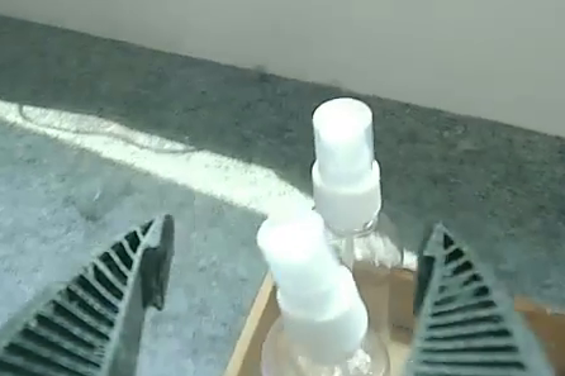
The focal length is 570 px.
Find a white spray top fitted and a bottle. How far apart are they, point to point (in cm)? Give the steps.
White spray top fitted: pixel (346, 189), depth ≈ 18.1 cm
Bottle: pixel (364, 239), depth ≈ 19.9 cm
Gap across the image ≈ 2.2 cm
Depth gap = 19.9 − 18.1 = 1.8 cm
Straight-line distance = √(gap across the image² + depth gap²) = √(2.2² + 1.8²) = 2.8 cm
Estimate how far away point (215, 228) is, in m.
0.332
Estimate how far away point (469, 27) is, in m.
0.351
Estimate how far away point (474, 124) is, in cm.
38.0
